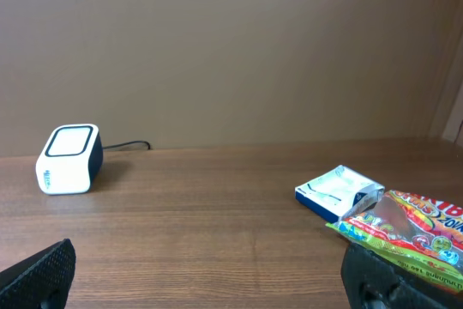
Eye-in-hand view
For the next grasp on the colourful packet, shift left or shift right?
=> right
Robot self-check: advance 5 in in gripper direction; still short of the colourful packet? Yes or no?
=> yes
